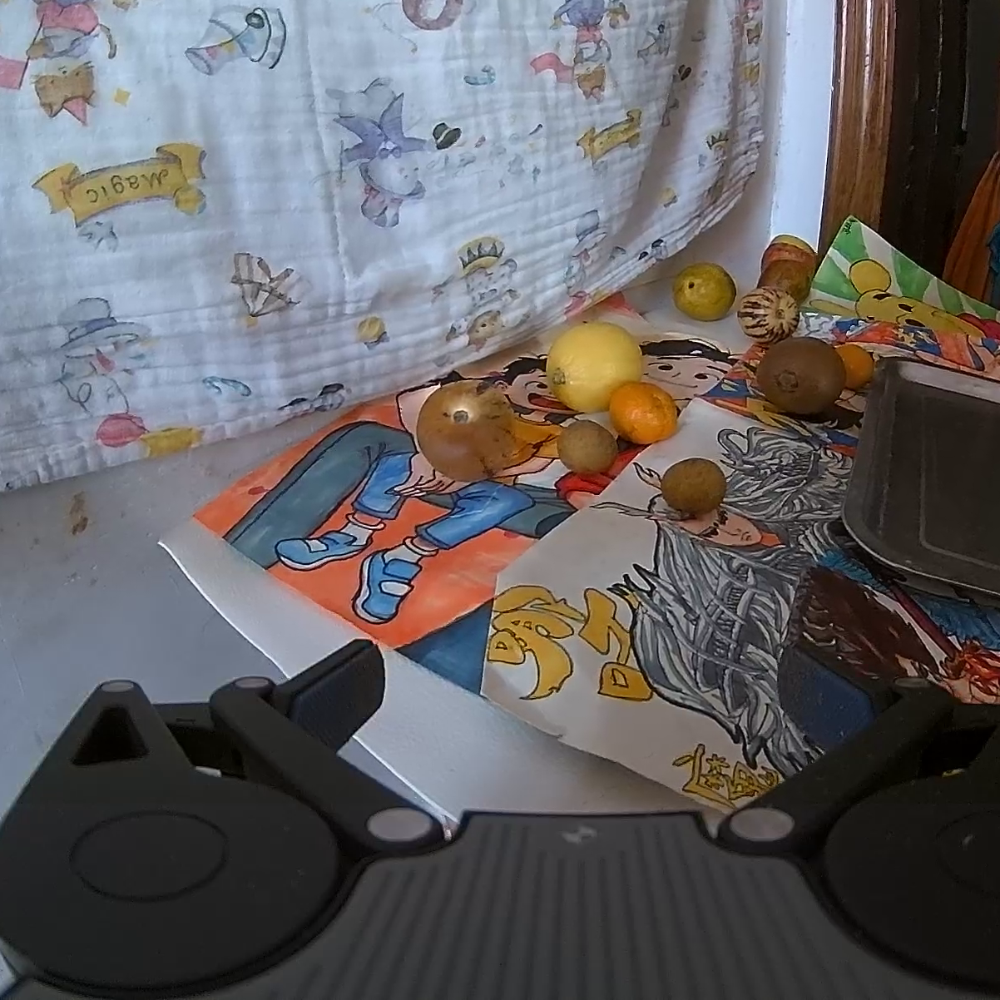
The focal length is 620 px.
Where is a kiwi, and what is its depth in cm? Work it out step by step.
Position in the image: (586, 449)
Opposite edges: (558, 446), (616, 446)
Span in pixels = 616 - 558 = 58 px
True span ≈ 2.9 cm
Distance from the camera = focal length × true span / span in pixels = 620 × 2.9 / 58 = 31.0 cm
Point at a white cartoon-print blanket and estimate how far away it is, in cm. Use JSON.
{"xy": [231, 175], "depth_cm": 20.3}
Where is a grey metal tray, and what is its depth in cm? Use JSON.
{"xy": [984, 487], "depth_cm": 31.8}
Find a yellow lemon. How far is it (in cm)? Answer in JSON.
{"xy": [702, 288], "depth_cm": 51.8}
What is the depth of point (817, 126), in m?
0.641
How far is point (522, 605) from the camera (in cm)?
22.2
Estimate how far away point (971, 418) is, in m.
0.399
